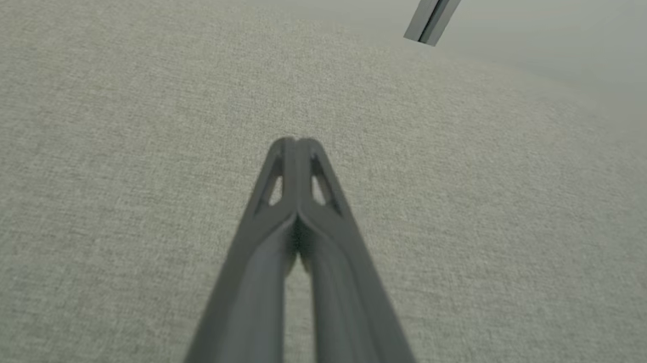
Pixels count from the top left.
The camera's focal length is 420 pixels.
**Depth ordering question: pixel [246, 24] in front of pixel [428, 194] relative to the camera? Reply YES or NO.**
NO

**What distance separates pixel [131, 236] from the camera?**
17.3 centimetres

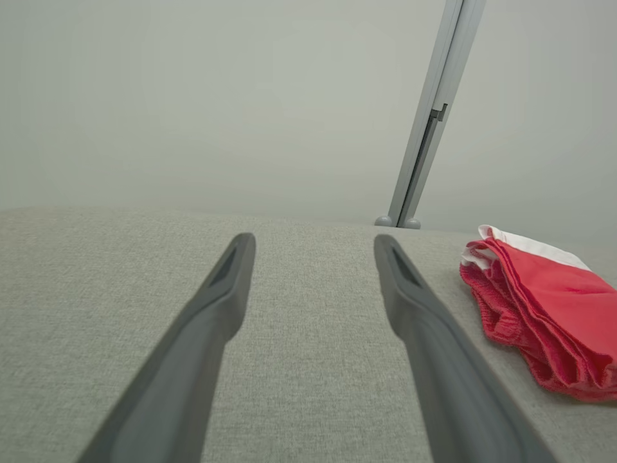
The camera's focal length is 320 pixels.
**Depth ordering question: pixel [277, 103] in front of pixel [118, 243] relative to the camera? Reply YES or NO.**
NO

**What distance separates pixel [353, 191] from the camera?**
70.1 centimetres

